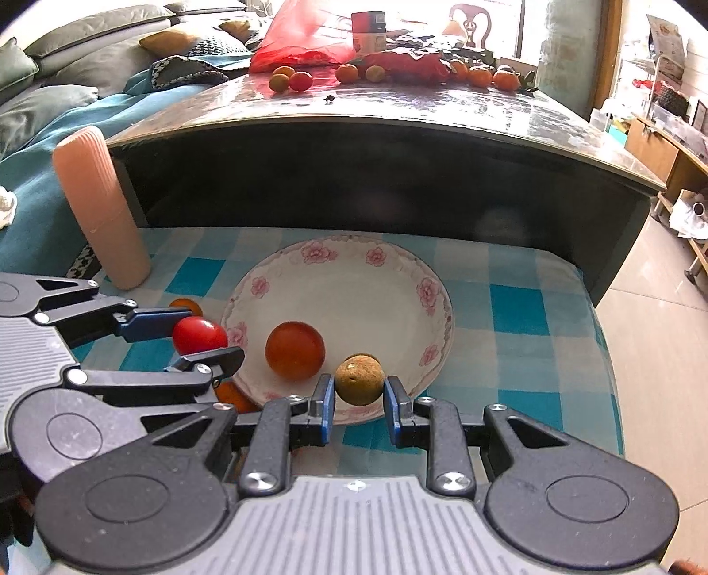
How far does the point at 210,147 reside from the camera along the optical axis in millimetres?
281

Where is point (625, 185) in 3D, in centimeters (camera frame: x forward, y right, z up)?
(21.9, 25.8, 11.7)

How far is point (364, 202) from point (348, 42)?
19.24 inches

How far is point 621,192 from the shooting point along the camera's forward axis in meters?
0.23

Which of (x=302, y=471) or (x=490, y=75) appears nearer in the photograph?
(x=302, y=471)

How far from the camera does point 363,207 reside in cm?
32.0

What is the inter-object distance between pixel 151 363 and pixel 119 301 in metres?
0.14

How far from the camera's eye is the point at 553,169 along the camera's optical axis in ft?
0.78

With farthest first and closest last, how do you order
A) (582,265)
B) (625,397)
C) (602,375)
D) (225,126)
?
(625,397)
(582,265)
(225,126)
(602,375)

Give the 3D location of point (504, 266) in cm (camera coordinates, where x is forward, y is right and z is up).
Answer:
(31.0, 15.1, 4.2)

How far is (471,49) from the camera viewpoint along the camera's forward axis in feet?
1.82

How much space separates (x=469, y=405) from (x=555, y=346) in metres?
0.10

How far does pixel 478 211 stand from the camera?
0.30m

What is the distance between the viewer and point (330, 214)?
0.33 m

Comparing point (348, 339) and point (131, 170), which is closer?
point (348, 339)

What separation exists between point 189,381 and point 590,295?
1.396 ft

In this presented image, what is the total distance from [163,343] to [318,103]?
10.73 inches

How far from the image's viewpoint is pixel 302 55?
1.769 ft

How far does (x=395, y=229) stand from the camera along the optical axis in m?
0.34

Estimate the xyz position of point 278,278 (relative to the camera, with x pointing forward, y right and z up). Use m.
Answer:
(0.291, -0.070, 0.026)

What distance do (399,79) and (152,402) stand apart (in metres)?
0.46

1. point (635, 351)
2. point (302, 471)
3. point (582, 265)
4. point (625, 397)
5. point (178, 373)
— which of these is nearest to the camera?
point (178, 373)

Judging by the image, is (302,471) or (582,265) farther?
(582,265)
